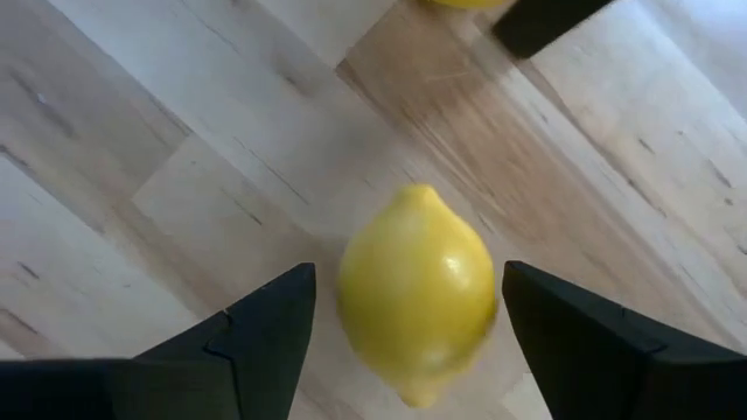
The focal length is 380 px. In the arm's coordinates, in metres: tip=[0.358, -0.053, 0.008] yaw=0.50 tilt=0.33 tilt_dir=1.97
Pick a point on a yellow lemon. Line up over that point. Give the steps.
Yellow lemon: pixel (416, 284)
Where the gripper would land: (418, 276)
Error right in the picture ≈ -0.003 m
Error up in the picture ≈ 0.001 m
Picture right, in the arm's axes = (cos(yaw), sin(yaw)) = (cos(0.50), sin(0.50)) = (0.878, 0.479)
Picture up, in the arm's axes = (-sin(yaw), cos(yaw)) = (-0.479, 0.878)
Move = error right × picture right + error up × picture up = -0.003 × (0.878, 0.479) + 0.001 × (-0.479, 0.878) = (-0.003, -0.001) m
Goal = tip + move = (0.358, -0.053) + (-0.003, -0.001) = (0.355, -0.054) m
Length of the move = √((-0.003)² + (-0.001)²) = 0.003 m
Already lined up (within 0.02 m)? 0.003 < 0.02, so yes
